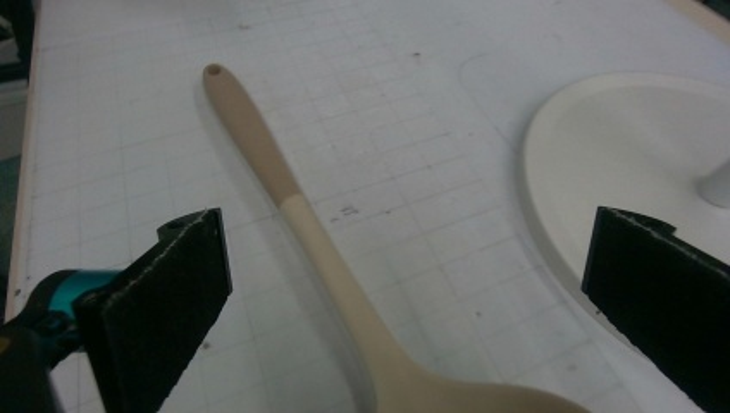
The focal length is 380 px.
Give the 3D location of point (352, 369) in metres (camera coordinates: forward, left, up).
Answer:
(0.158, 0.005, -0.069)

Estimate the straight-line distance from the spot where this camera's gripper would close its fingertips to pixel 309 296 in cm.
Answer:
8.1

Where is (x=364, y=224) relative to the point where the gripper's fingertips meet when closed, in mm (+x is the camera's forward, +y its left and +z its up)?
(85, 9, -3)

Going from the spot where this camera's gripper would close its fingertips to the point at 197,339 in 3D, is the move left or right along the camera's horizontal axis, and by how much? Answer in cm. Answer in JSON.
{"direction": "left", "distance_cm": 4.2}

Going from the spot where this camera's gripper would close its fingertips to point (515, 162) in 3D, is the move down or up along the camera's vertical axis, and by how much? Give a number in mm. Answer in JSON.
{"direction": "up", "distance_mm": 33}

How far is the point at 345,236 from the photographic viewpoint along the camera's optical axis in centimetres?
19.4

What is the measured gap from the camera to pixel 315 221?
0.636ft

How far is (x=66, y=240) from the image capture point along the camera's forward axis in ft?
0.620

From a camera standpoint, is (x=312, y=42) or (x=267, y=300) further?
(x=312, y=42)

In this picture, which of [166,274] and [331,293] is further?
[331,293]

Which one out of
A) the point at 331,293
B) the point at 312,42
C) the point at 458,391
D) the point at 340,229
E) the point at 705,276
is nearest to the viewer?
the point at 705,276

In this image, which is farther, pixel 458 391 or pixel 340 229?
pixel 340 229

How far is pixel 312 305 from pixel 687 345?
0.444 ft

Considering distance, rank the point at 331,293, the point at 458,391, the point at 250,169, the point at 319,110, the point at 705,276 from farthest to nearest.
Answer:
1. the point at 319,110
2. the point at 250,169
3. the point at 331,293
4. the point at 458,391
5. the point at 705,276

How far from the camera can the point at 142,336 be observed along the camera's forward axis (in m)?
0.060

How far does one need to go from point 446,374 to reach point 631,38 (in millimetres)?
305

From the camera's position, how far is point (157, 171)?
214mm

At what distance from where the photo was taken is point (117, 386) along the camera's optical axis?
0.181ft

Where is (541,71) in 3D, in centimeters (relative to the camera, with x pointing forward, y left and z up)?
(27.2, -12.9, 9.9)

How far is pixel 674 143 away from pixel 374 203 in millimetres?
183

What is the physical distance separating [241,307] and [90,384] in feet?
0.214

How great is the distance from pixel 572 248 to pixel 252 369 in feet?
0.520

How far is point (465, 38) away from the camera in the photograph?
0.960ft

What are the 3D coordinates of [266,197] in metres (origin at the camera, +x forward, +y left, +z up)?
(0.206, 0.054, 0.005)

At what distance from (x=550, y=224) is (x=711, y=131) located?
0.435 feet

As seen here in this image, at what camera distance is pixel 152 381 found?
6.2 centimetres

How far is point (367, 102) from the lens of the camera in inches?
9.84
